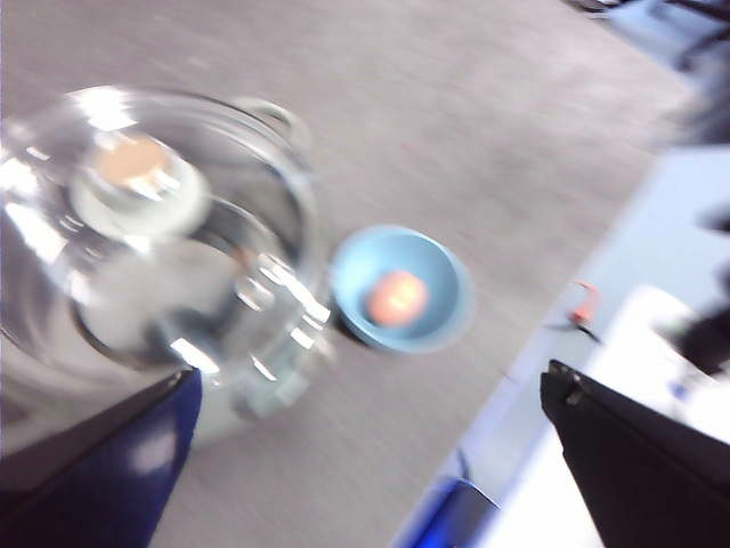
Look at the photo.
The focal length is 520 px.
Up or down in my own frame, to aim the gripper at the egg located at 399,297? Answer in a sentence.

For pointing at the egg located at 399,297, the required vertical shift in the end effector's frame is down.

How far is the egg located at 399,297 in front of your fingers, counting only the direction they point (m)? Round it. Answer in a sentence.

Counting only the direction the gripper points, the egg located at 399,297 is ahead of the jaw tips by 0.32 m.

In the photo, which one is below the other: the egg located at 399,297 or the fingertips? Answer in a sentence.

The fingertips appear below the egg located at 399,297 in the photo.

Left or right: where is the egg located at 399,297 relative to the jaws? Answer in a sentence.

The egg located at 399,297 is positioned to the gripper's right.

